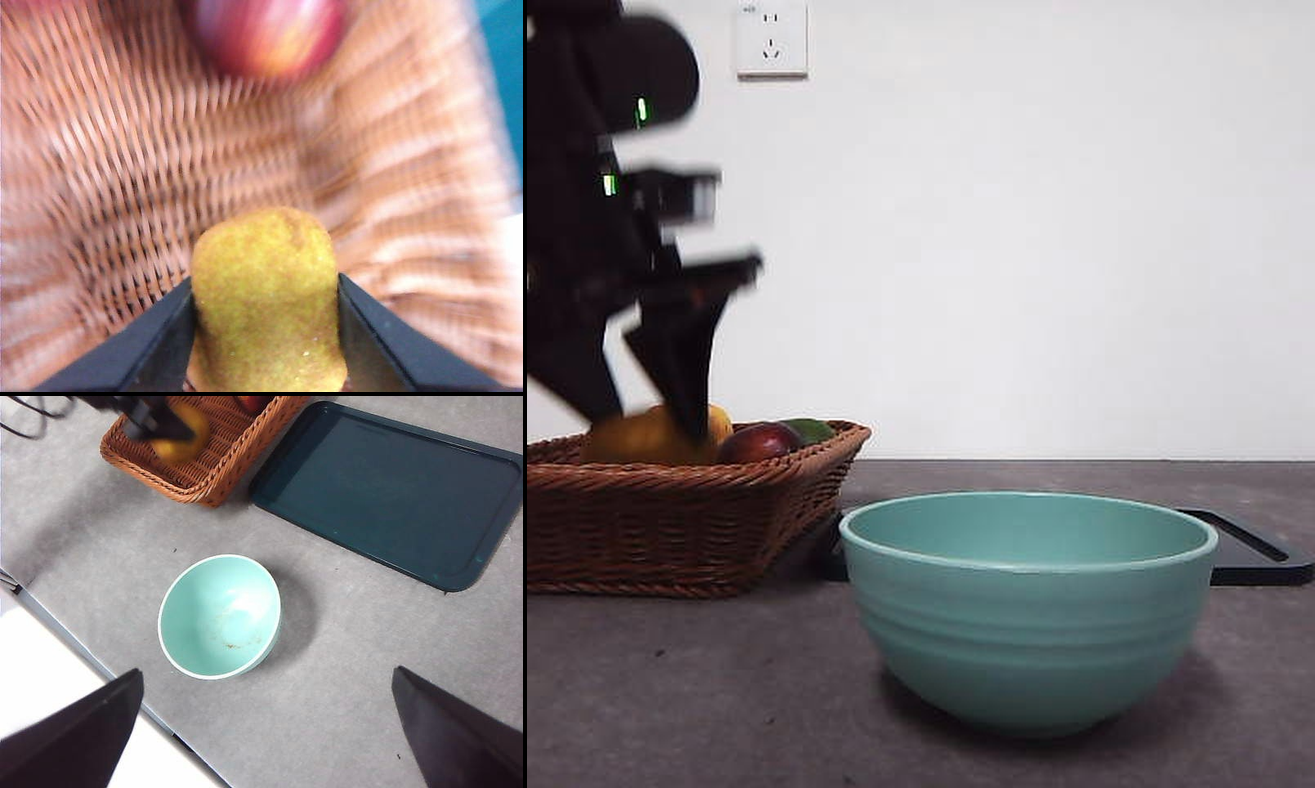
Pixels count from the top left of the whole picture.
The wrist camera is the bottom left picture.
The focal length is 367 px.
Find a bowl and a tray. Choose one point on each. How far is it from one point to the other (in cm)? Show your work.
Bowl: pixel (218, 617), depth ≈ 39.7 cm
Tray: pixel (392, 493), depth ≈ 39.2 cm
Difference across the image ≈ 22.8 cm
Depth difference = 39.7 - 39.2 = 0.5 cm
Total distance = sqrt(difference across the image^2 + depth difference^2) = sqrt(22.8^2 + 0.5^2) = 22.8 cm
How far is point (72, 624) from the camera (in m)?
0.448
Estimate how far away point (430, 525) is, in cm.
36.7
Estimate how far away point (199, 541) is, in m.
0.444
